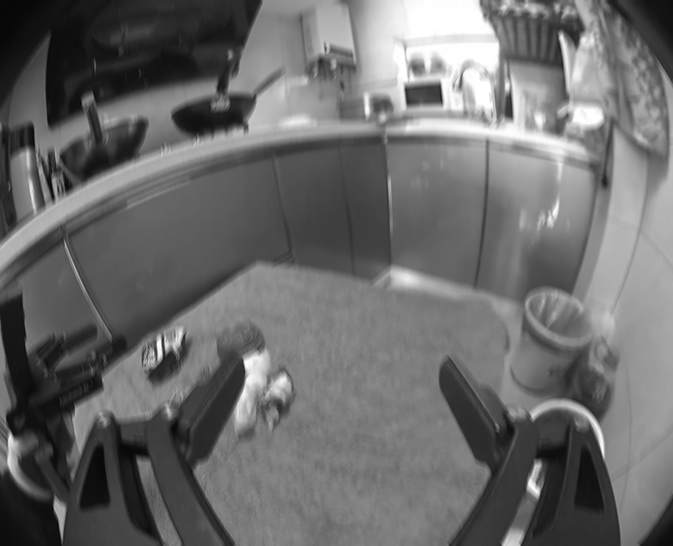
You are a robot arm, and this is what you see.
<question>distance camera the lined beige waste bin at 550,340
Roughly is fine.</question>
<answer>Somewhere near 22 inches.</answer>
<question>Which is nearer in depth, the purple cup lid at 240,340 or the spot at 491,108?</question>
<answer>Going with the purple cup lid at 240,340.</answer>
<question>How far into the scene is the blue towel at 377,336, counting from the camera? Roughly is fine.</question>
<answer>The depth is 15 inches.</answer>
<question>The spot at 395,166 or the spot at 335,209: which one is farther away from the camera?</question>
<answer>Looks like the spot at 395,166.</answer>
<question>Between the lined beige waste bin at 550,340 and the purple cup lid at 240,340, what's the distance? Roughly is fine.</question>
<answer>Best guess: 30 inches.</answer>
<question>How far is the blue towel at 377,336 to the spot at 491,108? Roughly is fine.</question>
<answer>That's roughly 55 inches.</answer>
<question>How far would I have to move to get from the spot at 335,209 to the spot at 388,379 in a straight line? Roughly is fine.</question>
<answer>Approximately 28 inches.</answer>
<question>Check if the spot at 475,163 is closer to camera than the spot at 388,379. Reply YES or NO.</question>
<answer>NO</answer>
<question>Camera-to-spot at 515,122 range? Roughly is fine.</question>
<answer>The spot at 515,122 sits about 38 inches away.</answer>
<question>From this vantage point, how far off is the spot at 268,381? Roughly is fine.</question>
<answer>It's about 12 inches away.</answer>
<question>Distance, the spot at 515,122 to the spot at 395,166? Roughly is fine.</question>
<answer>About 31 inches.</answer>
